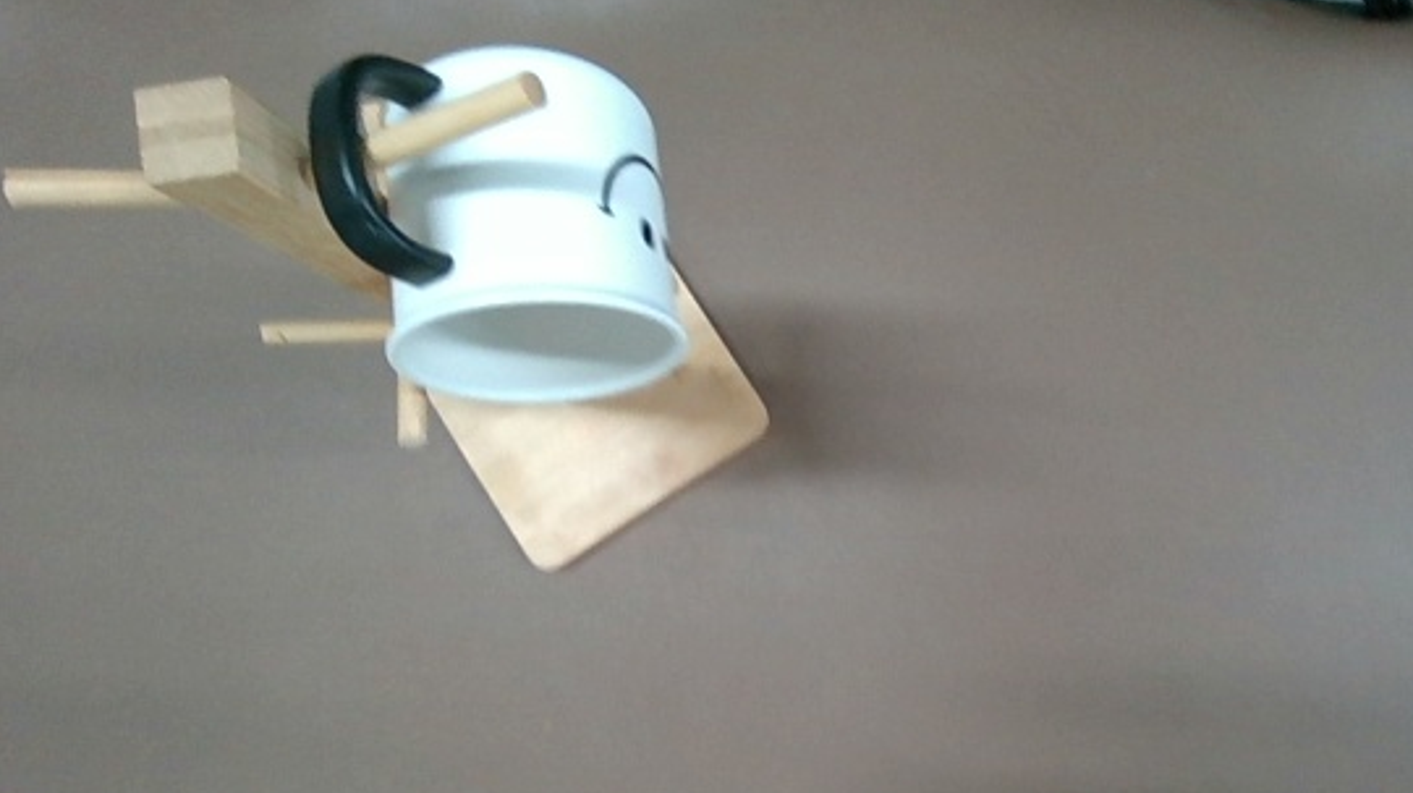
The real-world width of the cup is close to 10 cm.
